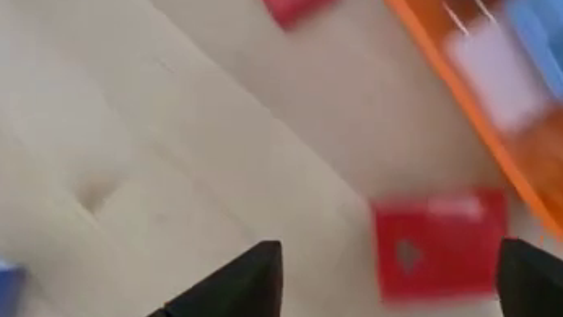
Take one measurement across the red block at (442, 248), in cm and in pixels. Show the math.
True size ~ 4.1 cm
Opposite edges: (438, 196), (447, 298)
Size in the image = sqrt((447 - 438)**2 + (298 - 196)**2) = 102 px
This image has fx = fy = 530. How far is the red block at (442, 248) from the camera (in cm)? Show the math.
Depth = focal length * true size / size in the image = 530 * 4.1 / 102 = 21.3 cm
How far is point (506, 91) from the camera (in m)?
0.21
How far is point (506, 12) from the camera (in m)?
0.21
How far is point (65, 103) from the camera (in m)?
0.26
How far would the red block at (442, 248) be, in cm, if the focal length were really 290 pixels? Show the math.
Depth = focal length * true size / size in the image = 290 * 4.1 / 102 = 11.7 cm
